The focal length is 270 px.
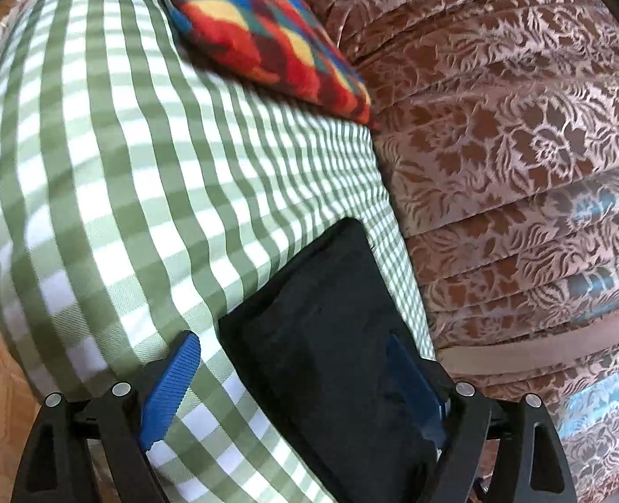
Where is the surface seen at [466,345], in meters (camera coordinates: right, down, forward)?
(0.388, 0.224, 0.547)

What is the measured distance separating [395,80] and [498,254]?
40.5 cm

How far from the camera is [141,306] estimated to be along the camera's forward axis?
0.314ft

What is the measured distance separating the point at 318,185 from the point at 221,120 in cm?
14.7

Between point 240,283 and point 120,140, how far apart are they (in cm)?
10.3

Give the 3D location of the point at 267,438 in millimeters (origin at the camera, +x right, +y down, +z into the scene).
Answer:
(-23, 109, 128)

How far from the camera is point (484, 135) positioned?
381mm

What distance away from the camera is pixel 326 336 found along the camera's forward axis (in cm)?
19.2

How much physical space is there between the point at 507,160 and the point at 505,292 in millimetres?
262

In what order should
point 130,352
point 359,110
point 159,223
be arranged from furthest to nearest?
point 359,110 → point 159,223 → point 130,352

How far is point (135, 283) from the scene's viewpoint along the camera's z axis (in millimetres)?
96

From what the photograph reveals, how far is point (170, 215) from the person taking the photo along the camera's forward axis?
0.118 metres

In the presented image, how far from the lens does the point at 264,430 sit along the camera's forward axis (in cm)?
12.8

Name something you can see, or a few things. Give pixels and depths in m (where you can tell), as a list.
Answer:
- brown floral curtain (512, 149)
- green checked bed sheet (121, 192): 0.097 m
- black pants (329, 322): 0.200 m
- multicoloured pillow (268, 30)

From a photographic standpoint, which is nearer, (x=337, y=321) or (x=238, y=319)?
(x=238, y=319)

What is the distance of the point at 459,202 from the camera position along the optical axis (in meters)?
0.452

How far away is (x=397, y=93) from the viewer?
465 millimetres
